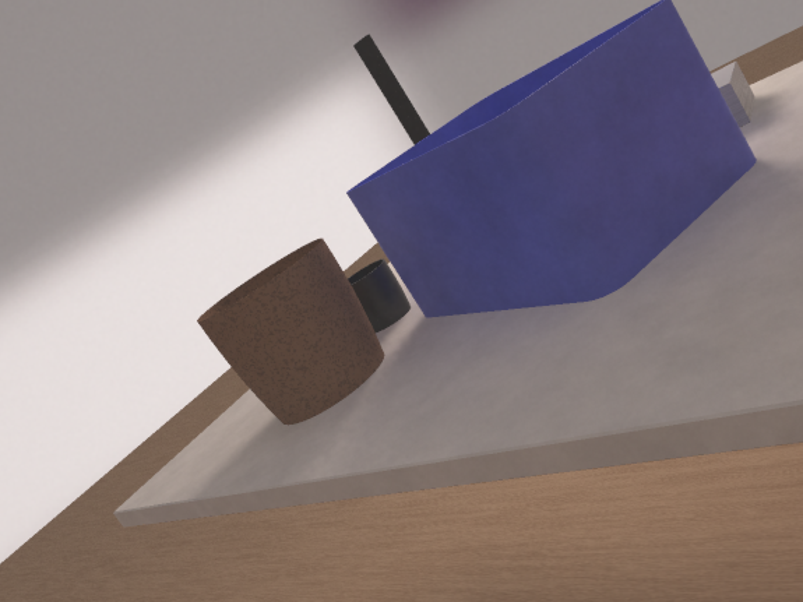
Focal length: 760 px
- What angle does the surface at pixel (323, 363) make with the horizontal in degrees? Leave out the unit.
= 83
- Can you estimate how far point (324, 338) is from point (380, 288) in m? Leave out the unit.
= 0.225
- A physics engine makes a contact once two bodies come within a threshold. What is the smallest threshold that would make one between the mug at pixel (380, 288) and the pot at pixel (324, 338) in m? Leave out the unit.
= 0.053
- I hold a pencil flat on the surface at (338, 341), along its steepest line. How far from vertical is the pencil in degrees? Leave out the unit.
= 6
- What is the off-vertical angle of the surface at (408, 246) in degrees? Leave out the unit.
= 0
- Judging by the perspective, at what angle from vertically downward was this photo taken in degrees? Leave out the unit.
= 78
